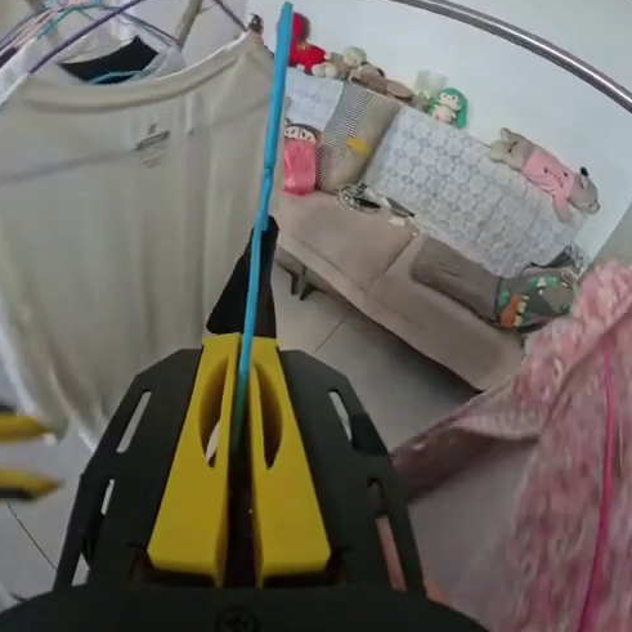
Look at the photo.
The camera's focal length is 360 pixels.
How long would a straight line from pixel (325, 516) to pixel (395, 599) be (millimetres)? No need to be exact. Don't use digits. Twenty-two millimetres.
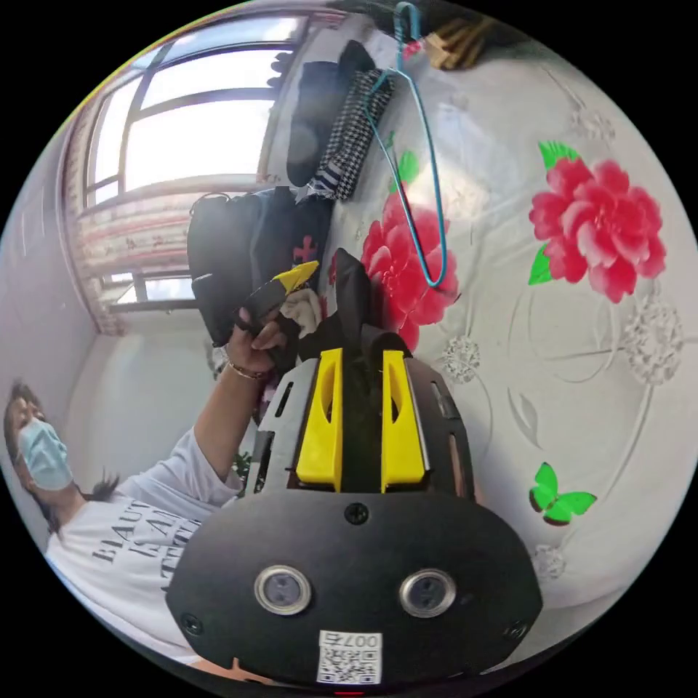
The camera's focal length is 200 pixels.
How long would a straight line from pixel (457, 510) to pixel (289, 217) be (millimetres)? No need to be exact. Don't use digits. Five hundred seventy-eight millimetres.
